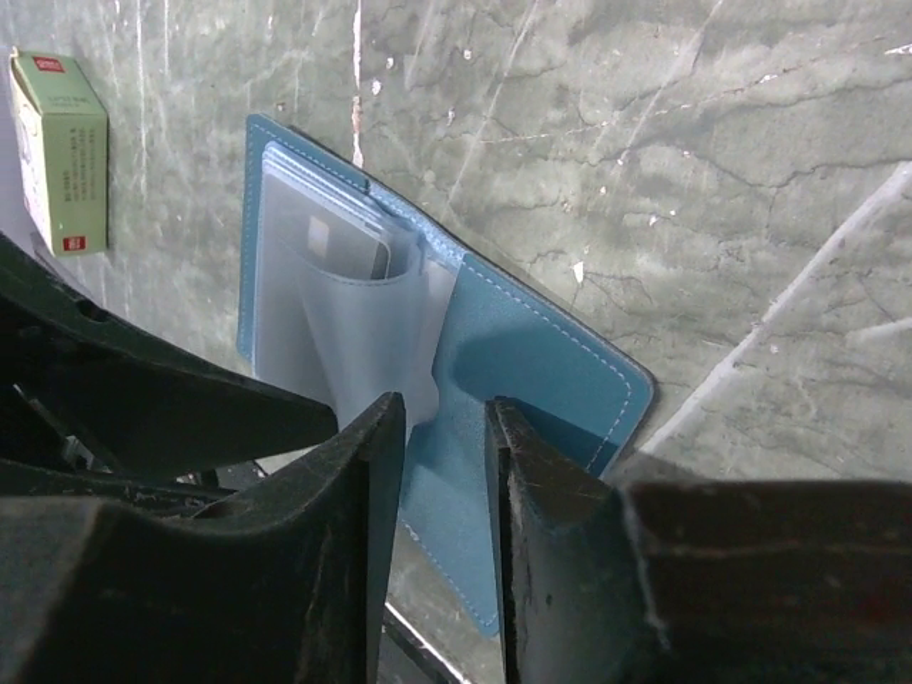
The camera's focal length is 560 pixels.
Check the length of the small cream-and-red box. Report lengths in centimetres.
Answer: 12.2
